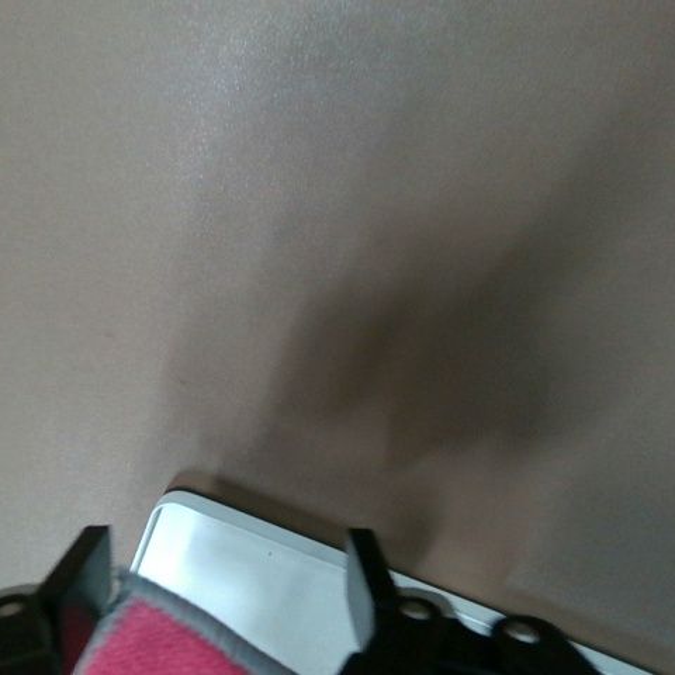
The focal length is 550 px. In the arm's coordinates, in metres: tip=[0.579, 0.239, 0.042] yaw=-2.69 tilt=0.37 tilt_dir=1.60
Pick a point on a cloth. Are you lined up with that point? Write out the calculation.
Cloth: pixel (159, 641)
Where the gripper would land: (228, 549)
Gap right in the image ≈ -0.009 m
Gap up in the image ≈ 0.004 m
Image right, in the arm's axes = (cos(yaw), sin(yaw)) = (cos(-2.69), sin(-2.69)) = (-0.900, -0.436)
Image up, in the arm's axes = (-sin(yaw), cos(yaw)) = (0.436, -0.900)
Move = gap right × image right + gap up × image up = -0.009 × (-0.900, -0.436) + 0.004 × (0.436, -0.900) = (0.010, 0.000) m
New position = tip + move = (0.579, 0.239) + (0.010, 0.000) = (0.589, 0.239) m
Length of the move = √(0.010² + 0.000²) = 0.010 m
Lined up (within 0.02 m)? 0.010 < 0.02, so yes
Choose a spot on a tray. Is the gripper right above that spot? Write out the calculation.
Tray: pixel (259, 564)
Where the gripper would land: (228, 549)
Gap right in the image ≈ 0.001 m
Gap up in the image ≈ -0.051 m
Image right, in the arm's axes = (cos(yaw), sin(yaw)) = (cos(-2.69), sin(-2.69)) = (-0.900, -0.436)
Image up, in the arm's axes = (-sin(yaw), cos(yaw)) = (0.436, -0.900)
Move = gap right × image right + gap up × image up = 0.001 × (-0.900, -0.436) + (-0.051) × (0.436, -0.900) = (-0.023, 0.045) m
New position = tip + move = (0.579, 0.239) + (-0.023, 0.045) = (0.556, 0.284) m
Length of the move = √((-0.023)² + 0.045²) = 0.051 m
Lined up (within 0.02 m)? 0.051 ≥ 0.02, so no
